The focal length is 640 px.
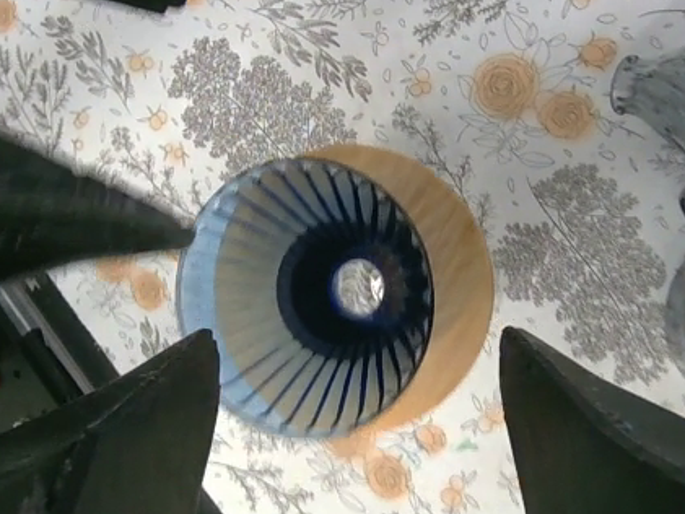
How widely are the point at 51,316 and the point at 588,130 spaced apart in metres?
0.412

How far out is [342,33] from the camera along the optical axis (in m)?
0.417

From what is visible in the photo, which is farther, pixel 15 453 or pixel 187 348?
pixel 187 348

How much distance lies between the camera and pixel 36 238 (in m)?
0.140

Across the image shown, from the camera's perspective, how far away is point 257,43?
438 millimetres

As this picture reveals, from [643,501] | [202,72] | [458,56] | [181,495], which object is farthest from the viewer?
[202,72]

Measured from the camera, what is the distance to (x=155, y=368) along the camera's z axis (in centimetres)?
11.6

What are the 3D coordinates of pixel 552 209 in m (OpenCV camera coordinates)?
(0.124, -0.028, 0.372)

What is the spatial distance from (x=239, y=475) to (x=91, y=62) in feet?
1.063

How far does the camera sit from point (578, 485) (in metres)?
0.095

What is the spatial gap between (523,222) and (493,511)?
0.581ft

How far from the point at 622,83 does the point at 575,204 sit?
0.071 metres

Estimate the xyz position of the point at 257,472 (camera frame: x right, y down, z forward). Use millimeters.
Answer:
(-58, 148, 438)

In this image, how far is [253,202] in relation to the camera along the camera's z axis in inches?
9.21

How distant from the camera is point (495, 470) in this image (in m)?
0.384

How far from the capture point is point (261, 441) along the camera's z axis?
0.437m

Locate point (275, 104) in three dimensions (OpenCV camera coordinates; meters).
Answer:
(-0.045, -0.103, 0.433)

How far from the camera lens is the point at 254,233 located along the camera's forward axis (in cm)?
24.8

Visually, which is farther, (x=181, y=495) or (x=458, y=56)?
(x=458, y=56)

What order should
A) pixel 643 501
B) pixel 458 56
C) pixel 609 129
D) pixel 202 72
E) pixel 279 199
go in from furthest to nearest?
pixel 202 72, pixel 458 56, pixel 609 129, pixel 279 199, pixel 643 501

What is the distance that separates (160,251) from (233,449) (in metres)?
0.313

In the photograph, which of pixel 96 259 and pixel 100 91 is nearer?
pixel 96 259

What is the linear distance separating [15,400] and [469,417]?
0.354 m
